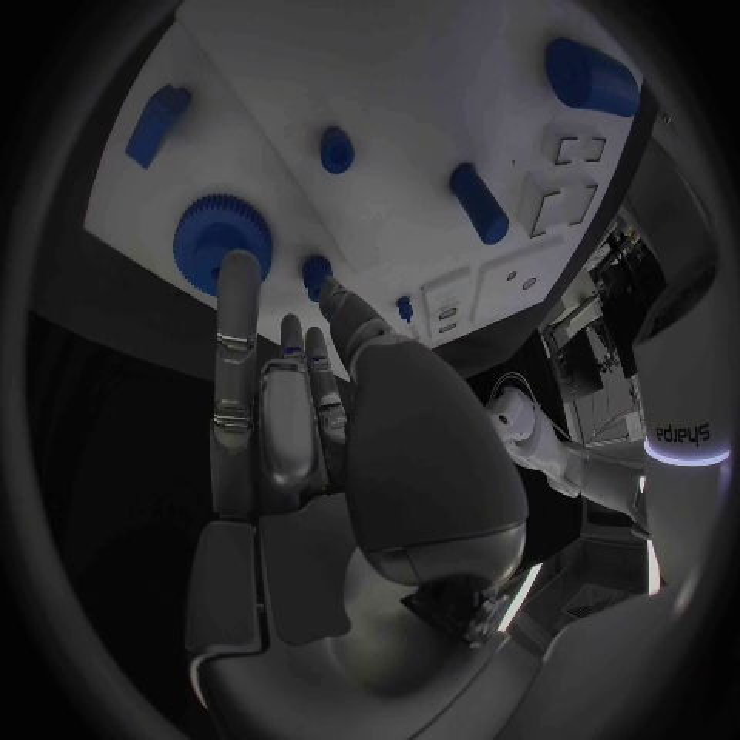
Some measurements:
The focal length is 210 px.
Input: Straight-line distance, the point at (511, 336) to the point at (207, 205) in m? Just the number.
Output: 0.555
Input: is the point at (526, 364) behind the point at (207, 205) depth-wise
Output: Yes.
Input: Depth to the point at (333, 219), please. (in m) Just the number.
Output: 0.100
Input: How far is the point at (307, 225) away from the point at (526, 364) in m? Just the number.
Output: 1.722
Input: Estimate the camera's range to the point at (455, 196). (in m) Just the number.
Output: 0.099
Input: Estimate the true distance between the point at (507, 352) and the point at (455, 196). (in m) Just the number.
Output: 0.575
